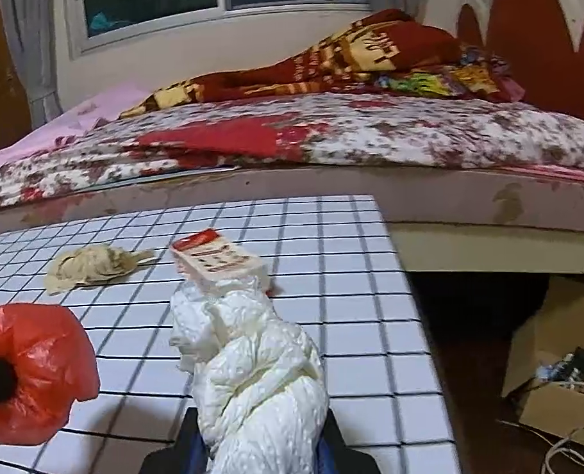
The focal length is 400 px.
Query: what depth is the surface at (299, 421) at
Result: about 9.0 cm
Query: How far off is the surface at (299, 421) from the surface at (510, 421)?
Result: about 79.7 cm
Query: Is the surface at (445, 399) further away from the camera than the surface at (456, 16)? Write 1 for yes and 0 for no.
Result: 0
